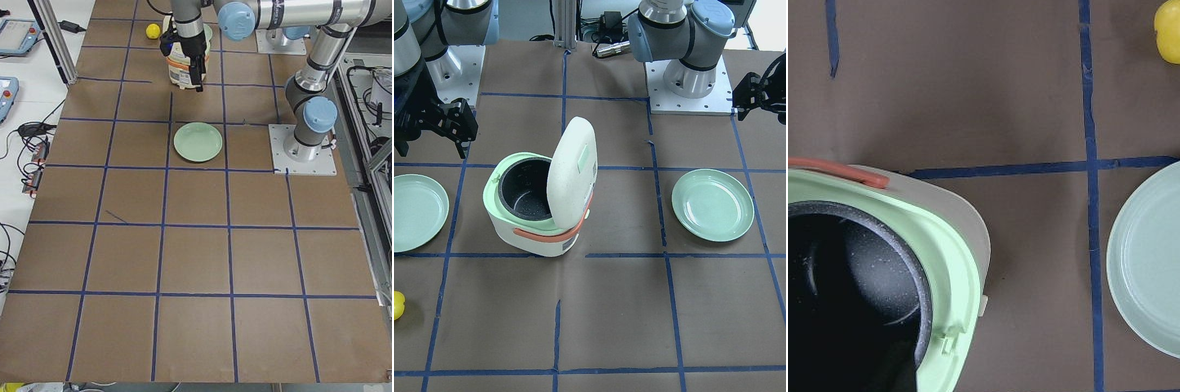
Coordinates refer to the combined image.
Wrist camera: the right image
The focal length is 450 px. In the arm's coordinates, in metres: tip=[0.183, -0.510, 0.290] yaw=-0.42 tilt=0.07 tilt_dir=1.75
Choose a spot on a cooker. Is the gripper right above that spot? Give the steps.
Cooker: at (952, 245)
Where the gripper would land: (1042, 232)
Offset right in the picture ≈ -0.058 m
Offset up in the picture ≈ 0.017 m, after correcting for the viewing angle (in raw pixels, the point is below the landing spot)
Picture right, in the arm's axes = (cos(yaw), sin(yaw)) = (cos(-0.42), sin(-0.42)) = (0.913, -0.408)
Picture up, in the arm's axes = (-sin(yaw), cos(yaw)) = (0.408, 0.913)
Move = offset right × picture right + offset up × picture up = -0.058 × (0.913, -0.408) + 0.017 × (0.408, 0.913) = (-0.046, 0.039) m
Target = tip + move = (0.183, -0.510) + (-0.046, 0.039) = (0.137, -0.471) m
Distance to move = √((-0.046)² + 0.039²) = 0.060 m
Lined up (within 0.02 m)? 0.060 ≥ 0.02, so no
